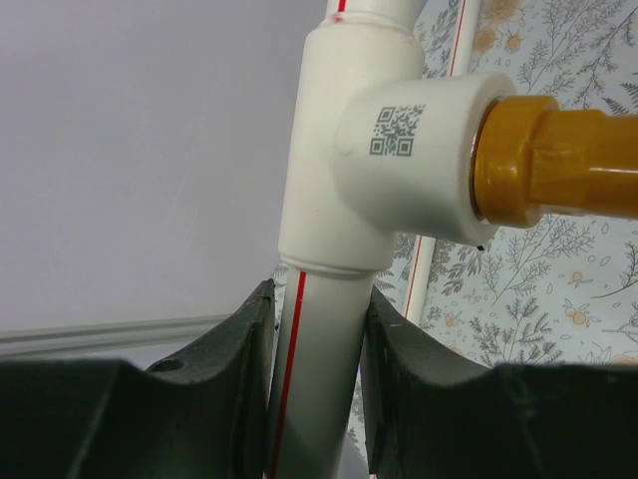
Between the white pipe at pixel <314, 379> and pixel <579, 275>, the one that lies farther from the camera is pixel <579, 275>.
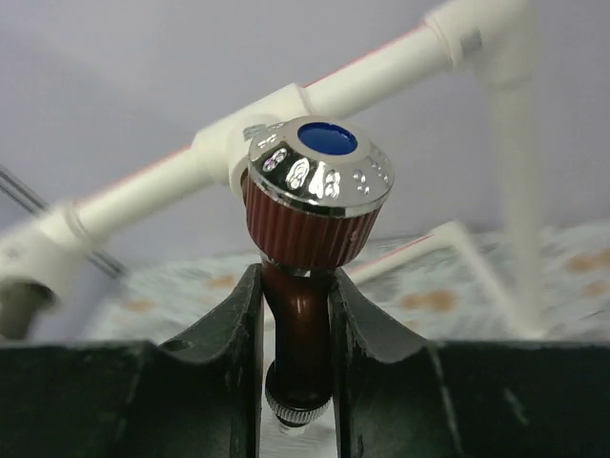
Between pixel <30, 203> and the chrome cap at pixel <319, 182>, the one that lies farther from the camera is pixel <30, 203>.
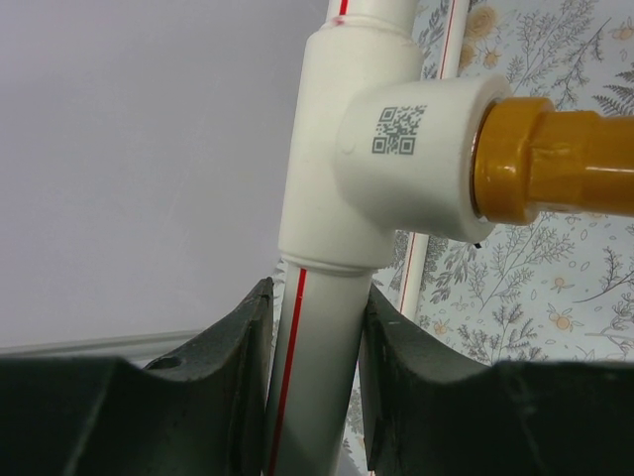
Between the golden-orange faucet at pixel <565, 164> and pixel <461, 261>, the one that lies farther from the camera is pixel <461, 261>.
